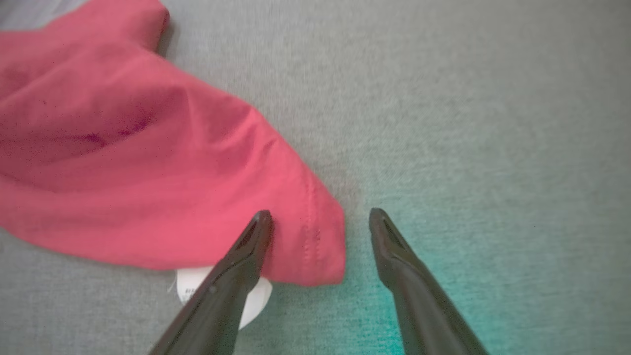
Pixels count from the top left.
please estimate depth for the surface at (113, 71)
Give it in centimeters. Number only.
11.2

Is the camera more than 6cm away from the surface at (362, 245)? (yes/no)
yes

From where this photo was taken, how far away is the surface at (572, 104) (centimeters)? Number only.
12.4

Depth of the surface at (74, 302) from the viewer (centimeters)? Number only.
11.7

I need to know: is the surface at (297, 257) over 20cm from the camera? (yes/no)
no

